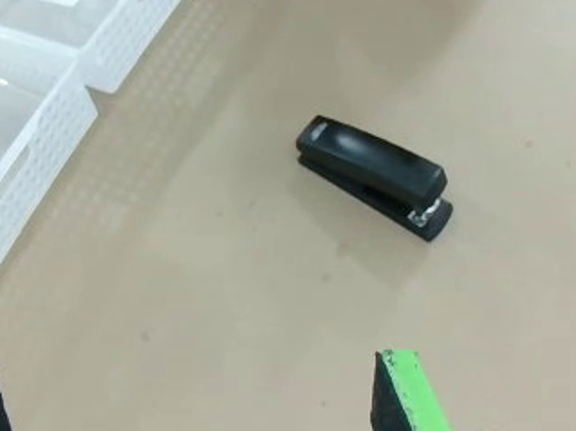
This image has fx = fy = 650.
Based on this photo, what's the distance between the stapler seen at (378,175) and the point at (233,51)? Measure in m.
0.204
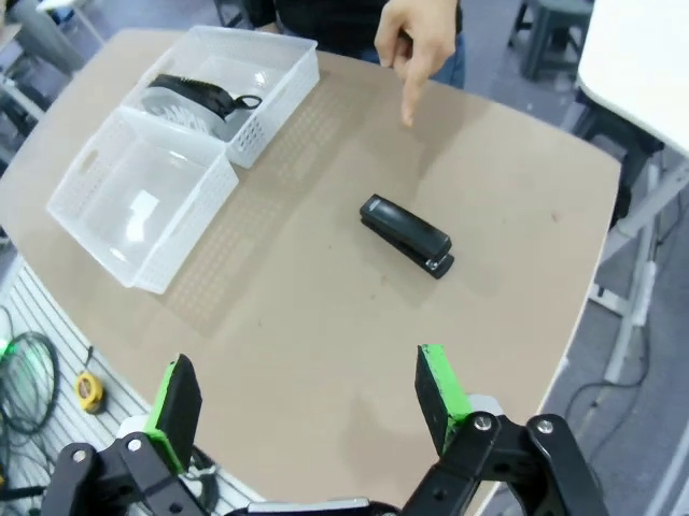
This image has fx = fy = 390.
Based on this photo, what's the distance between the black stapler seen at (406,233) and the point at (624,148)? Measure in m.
1.137
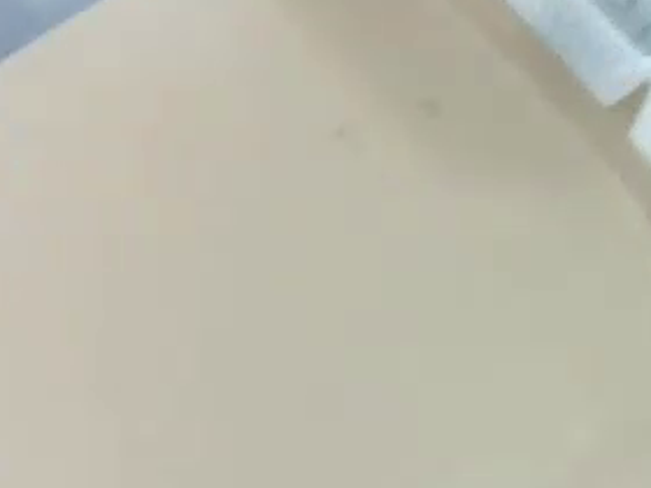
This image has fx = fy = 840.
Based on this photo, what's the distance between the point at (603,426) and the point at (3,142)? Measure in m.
0.393
